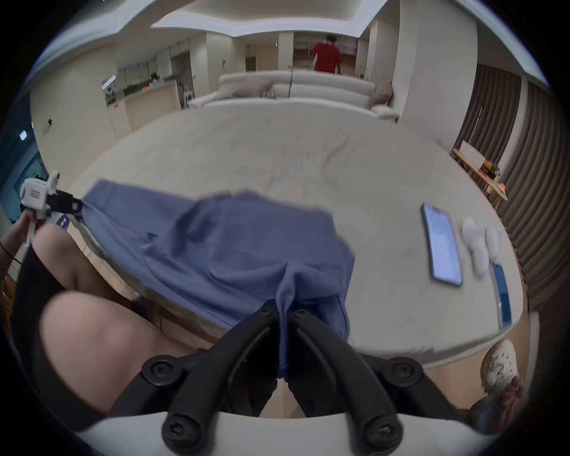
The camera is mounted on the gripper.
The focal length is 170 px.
- depth to point (x=340, y=204): 0.252 m
- closer to viewer point (x=343, y=158) vs point (x=392, y=195): point (x=392, y=195)
- straight-line distance point (x=368, y=180) to point (x=267, y=153): 0.223 m
- 3D dist point (x=343, y=158) to point (x=320, y=201): 0.168 m
